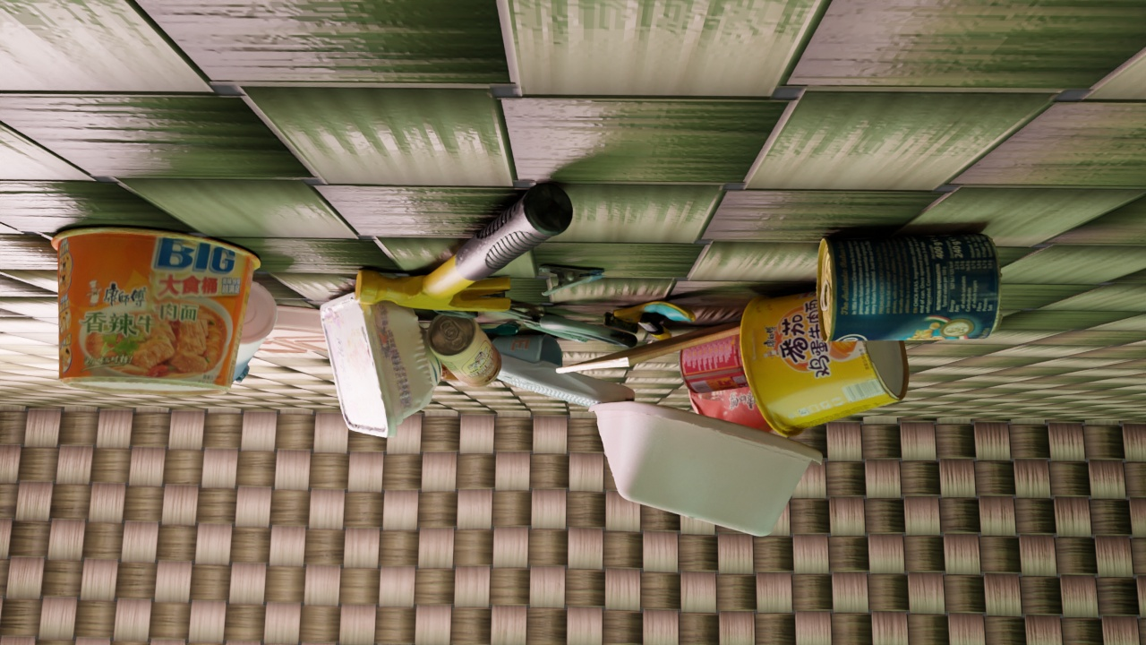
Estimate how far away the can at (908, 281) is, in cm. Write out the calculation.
Opposite edges: (816, 289), (1000, 285)
Real size ≈ 13.0 cm
Size in pixels = √((1000 - 816)² + (289 - 285)²) = 184 px
Focal length ≈ 820 px
Depth = focal length × real size / size in pixels = 820 × 13.0 / 184 = 57.9 cm
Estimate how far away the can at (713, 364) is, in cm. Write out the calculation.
Opposite edges: (680, 371), (741, 360)
Real size ≈ 7.1 cm
Size in pixels = √((741 - 680)² + (371 - 360)²) = 62 px
Depth = focal length × real size / size in pixels = 820 × 7.1 / 62 = 93.9 cm
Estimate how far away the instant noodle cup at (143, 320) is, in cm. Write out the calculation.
Opposite edges: (57, 307), (247, 307)
Real size ≈ 15.0 cm
Size in pixels = 247 - 57 = 190 px
Depth = focal length × real size / size in pixels = 820 × 15.0 / 190 = 64.7 cm
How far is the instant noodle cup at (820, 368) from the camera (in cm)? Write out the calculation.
Opposite edges: (742, 365), (908, 366)
Real size ≈ 15.2 cm
Size in pixels = √((908 - 742)² + (366 - 365)²) = 166 px
Depth = focal length × real size / size in pixels = 820 × 15.2 / 166 = 75.1 cm
